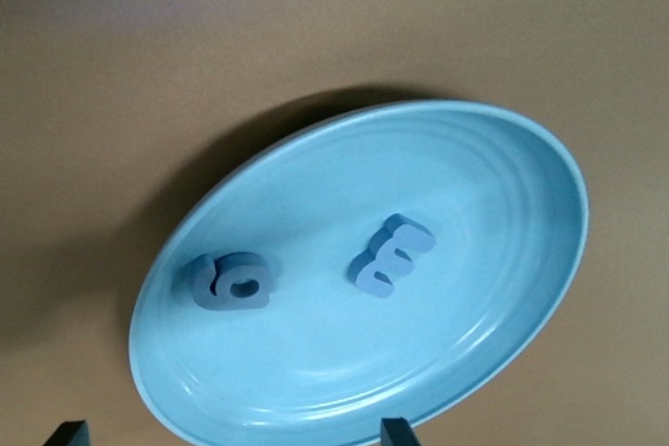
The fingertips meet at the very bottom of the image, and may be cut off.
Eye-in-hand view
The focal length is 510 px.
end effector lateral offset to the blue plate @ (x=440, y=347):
right 99 millimetres
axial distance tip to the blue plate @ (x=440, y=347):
97 millimetres
